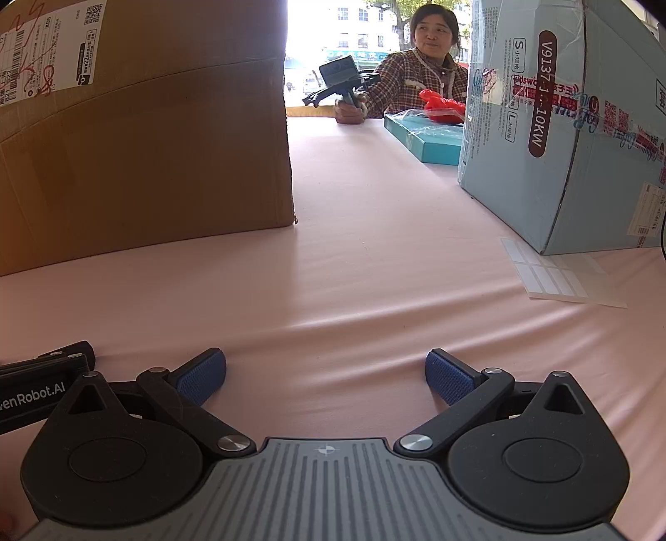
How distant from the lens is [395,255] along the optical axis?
0.753 feet

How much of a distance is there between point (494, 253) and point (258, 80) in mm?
228

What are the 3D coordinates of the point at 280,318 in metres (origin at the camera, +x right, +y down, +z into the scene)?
(-0.026, 0.023, 0.178)

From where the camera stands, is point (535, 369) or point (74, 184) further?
point (74, 184)

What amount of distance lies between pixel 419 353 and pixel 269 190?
0.543 ft

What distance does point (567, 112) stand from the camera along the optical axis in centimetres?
16.4

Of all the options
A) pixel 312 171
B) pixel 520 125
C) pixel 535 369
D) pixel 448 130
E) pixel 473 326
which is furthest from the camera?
pixel 448 130

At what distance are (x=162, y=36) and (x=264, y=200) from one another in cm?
15.7

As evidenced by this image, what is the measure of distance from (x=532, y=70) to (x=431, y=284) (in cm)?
22.0

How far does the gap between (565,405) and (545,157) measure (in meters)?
0.233

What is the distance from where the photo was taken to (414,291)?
0.643 ft

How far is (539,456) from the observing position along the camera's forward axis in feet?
0.144

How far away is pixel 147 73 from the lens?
0.152 m

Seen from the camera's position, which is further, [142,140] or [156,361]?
[142,140]

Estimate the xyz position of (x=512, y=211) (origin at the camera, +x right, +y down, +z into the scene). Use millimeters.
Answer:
(187, -69, 266)

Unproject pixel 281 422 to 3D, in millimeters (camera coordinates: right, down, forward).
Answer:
(-19, 63, 125)

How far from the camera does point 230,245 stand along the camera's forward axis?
0.793 feet

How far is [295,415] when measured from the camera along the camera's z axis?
0.422 feet

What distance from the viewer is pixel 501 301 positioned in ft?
0.615

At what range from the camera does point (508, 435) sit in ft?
0.173

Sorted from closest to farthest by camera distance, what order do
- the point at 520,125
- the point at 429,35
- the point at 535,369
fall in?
1. the point at 535,369
2. the point at 520,125
3. the point at 429,35

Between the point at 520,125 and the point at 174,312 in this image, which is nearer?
the point at 174,312

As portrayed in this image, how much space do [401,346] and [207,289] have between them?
12.9 cm
